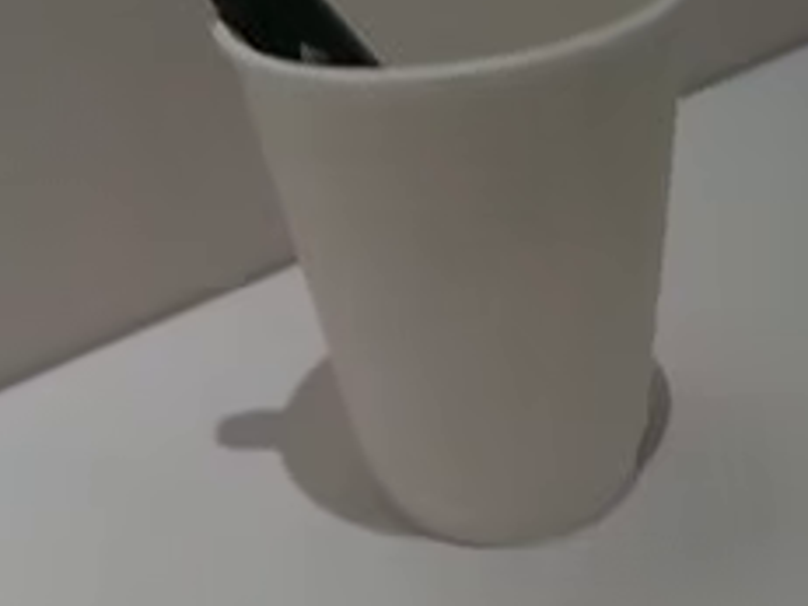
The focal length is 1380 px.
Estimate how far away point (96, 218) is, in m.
0.357
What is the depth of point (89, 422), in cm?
33.6
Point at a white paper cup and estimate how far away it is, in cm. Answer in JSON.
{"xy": [477, 183], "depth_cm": 22.4}
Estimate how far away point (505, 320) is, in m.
0.244
